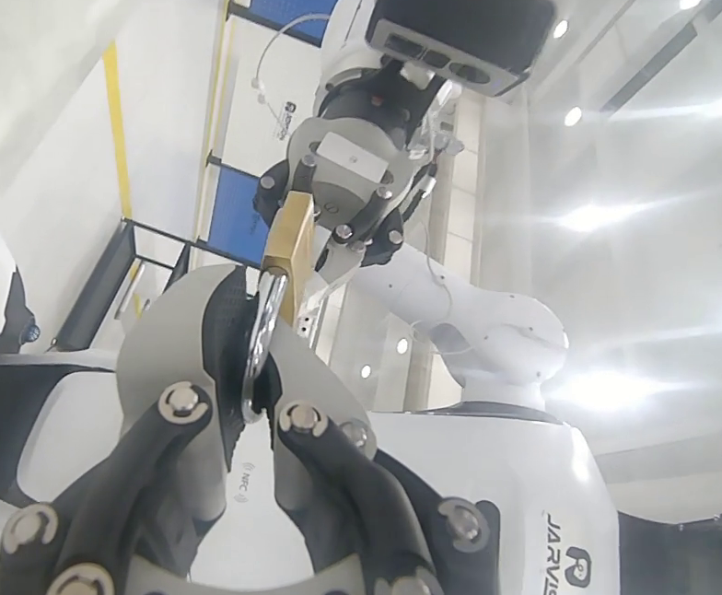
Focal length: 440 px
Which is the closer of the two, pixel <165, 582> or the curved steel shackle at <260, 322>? Pixel <165, 582>
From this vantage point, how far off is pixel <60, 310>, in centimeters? 174.3 centimeters
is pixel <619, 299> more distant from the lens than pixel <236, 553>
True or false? True
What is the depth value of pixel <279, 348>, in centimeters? 11.4 centimeters
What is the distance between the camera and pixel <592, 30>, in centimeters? 505.0 centimeters
